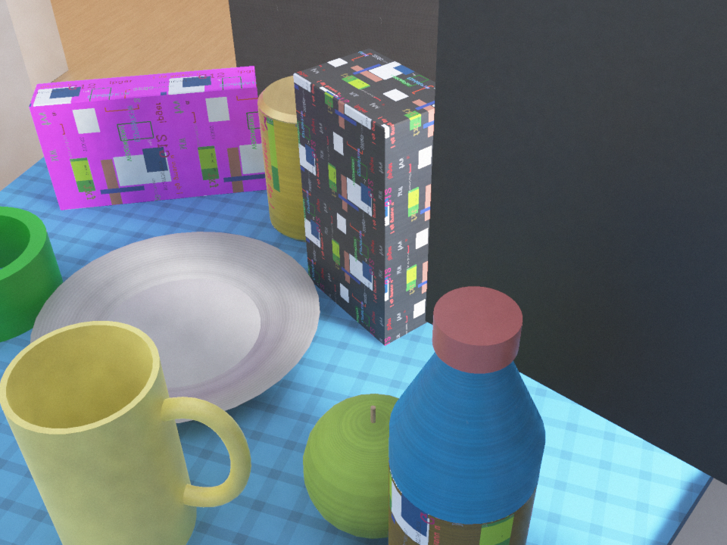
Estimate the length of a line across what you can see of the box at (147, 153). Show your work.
Real span ≈ 10.1 cm
Edges: (141, 76), (152, 200)
Span in the image = √((152 - 141)² + (200 - 76)²) = 124 px
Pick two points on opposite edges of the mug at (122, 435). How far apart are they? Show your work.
Real span ≈ 8.2 cm
Edges: (33, 476), (203, 400)
Span in the image = √((203 - 33)² + (476 - 400)²) = 186 px
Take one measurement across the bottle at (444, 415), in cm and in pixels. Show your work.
Real span ≈ 5.5 cm
Edges: (391, 415), (539, 415)
Span in the image = 539 - 391 = 148 px
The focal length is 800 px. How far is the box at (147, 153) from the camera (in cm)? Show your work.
Depth = focal length × real span / span in the image = 800 × 10.1 / 124 = 65.2 cm
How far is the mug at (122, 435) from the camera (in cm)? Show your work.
Depth = focal length × real span / span in the image = 800 × 8.2 / 186 = 35.3 cm
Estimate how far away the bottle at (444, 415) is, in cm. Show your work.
Depth = focal length × real span / span in the image = 800 × 5.5 / 148 = 29.7 cm
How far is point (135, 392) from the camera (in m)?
0.41
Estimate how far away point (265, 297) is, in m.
0.56
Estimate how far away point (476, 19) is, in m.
0.32
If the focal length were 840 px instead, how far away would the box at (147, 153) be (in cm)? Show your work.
Depth = focal length × real span / span in the image = 840 × 10.1 / 124 = 68.4 cm
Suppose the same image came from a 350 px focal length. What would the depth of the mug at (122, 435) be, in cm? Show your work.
Depth = focal length × real span / span in the image = 350 × 8.2 / 186 = 15.4 cm
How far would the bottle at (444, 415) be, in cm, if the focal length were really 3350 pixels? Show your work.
Depth = focal length × real span / span in the image = 3350 × 5.5 / 148 = 124.5 cm
